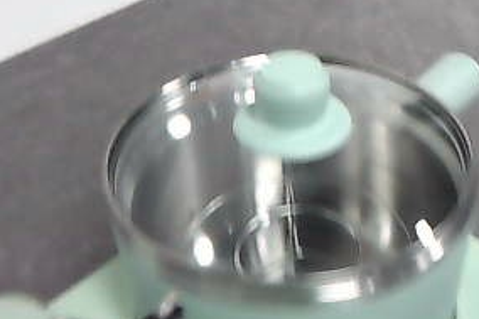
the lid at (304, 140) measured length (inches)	6.1
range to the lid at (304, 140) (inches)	12.1
